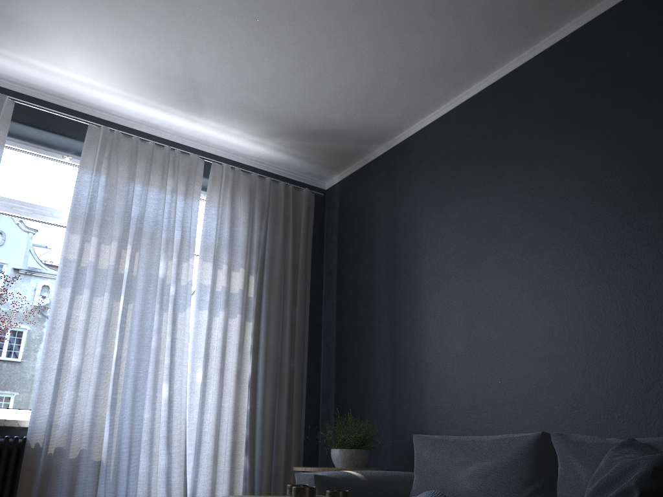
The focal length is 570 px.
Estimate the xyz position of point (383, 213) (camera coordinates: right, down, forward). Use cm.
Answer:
(40, -33, 436)

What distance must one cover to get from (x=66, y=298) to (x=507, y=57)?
3080 millimetres

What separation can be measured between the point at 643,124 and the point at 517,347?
1274mm

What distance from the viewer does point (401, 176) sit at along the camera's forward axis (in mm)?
4270

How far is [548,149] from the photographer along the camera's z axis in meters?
3.19

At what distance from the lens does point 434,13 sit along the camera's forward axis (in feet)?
10.4

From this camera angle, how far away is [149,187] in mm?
4020

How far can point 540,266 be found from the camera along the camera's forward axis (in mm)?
3077

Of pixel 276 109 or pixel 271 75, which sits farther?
pixel 276 109

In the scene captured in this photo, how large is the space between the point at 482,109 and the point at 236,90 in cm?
163

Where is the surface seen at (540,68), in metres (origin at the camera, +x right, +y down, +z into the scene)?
(1.22, -1.11, 3.36)

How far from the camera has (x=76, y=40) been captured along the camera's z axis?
3.44 metres

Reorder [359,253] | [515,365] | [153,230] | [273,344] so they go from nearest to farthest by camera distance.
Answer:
[515,365]
[153,230]
[273,344]
[359,253]

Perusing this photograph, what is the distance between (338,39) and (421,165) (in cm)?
113

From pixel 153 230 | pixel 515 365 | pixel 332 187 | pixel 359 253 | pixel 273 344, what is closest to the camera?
pixel 515 365

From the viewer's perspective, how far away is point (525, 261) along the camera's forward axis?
3.17m

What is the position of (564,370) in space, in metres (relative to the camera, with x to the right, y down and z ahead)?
(1.15, 0.56, 2.83)

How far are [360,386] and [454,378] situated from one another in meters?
0.93

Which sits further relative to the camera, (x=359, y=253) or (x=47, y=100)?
(x=359, y=253)

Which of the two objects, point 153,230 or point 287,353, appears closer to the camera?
point 153,230

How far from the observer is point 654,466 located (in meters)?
1.74

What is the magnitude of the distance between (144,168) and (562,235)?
9.10ft

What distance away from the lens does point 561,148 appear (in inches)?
123
